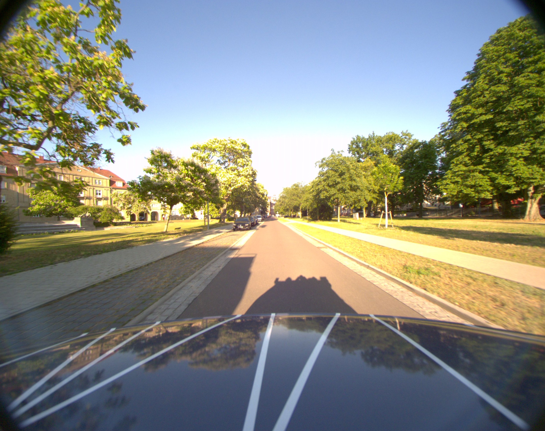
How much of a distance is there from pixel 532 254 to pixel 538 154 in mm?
17884

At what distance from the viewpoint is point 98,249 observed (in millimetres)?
8562

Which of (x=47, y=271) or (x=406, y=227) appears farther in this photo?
(x=406, y=227)

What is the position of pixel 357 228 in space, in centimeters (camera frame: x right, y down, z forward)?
(730, 93, 1655)

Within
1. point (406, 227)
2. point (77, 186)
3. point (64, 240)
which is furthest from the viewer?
point (64, 240)

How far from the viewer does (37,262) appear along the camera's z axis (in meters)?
6.18

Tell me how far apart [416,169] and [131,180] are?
4508 cm

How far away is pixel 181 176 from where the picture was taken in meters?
12.3

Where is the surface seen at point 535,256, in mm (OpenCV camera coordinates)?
(7535, 1109, 5507)

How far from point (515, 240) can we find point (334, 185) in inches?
732

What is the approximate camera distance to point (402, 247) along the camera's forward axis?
8.28m

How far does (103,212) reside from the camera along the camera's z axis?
52466mm

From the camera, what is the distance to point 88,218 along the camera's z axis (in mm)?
48398

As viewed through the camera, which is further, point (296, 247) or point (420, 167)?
point (420, 167)

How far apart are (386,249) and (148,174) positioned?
53.7 feet

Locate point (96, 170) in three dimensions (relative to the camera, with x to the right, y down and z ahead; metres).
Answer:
(-7.45, -2.00, 8.06)

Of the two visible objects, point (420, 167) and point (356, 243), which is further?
point (420, 167)

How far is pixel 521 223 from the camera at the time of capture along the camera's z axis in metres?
16.5

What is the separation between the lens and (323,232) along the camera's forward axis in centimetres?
1556

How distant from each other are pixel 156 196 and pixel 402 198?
44.2m

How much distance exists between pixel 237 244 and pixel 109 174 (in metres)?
97.2

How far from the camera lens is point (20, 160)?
518 cm

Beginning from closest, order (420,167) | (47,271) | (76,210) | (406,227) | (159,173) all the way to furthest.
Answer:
(47,271) < (159,173) < (406,227) < (420,167) < (76,210)
